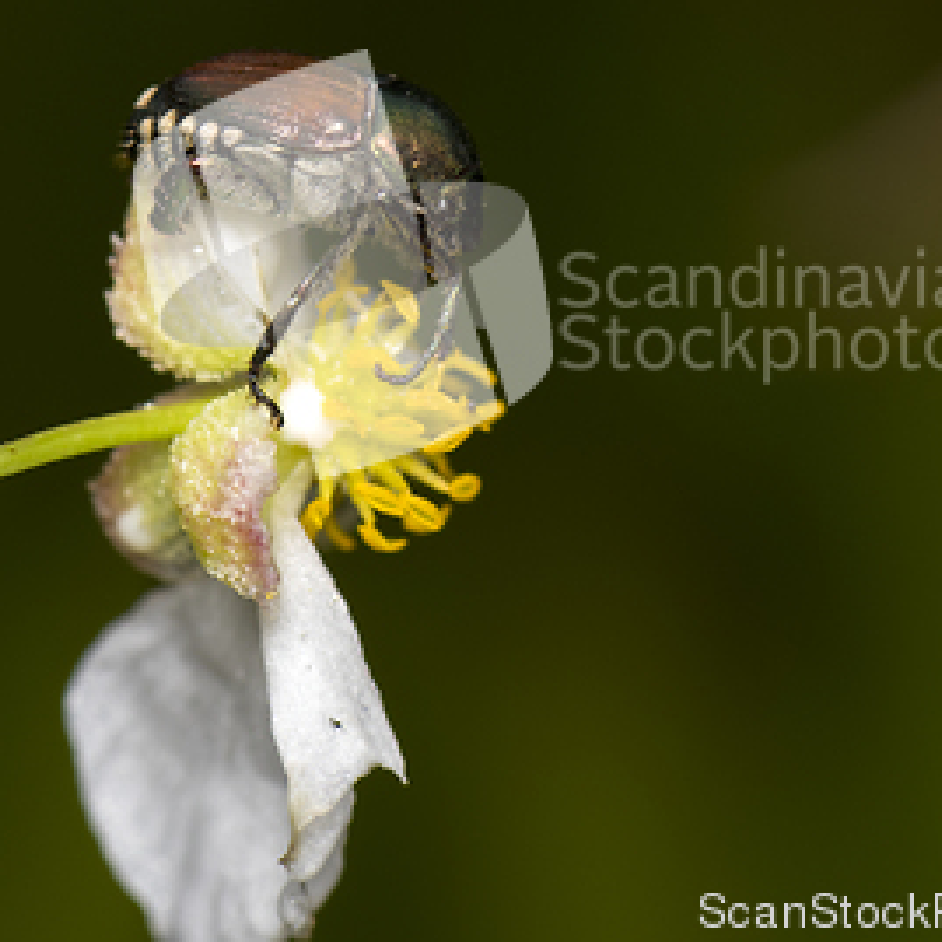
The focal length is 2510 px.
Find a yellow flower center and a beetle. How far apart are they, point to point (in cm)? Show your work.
Yellow flower center: pixel (379, 421), depth ~ 7.9 cm
Beetle: pixel (316, 169), depth ~ 7.5 cm
Gap in the image plane ~ 0.8 cm
Depth gap = 7.9 - 7.5 = 0.4 cm
Total distance = sqrt(gap in the image plane**2 + depth gap**2) = sqrt(0.8**2 + 0.4**2) = 0.9 cm
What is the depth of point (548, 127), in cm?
11.5
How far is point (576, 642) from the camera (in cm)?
11.6
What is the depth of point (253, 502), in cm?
7.6
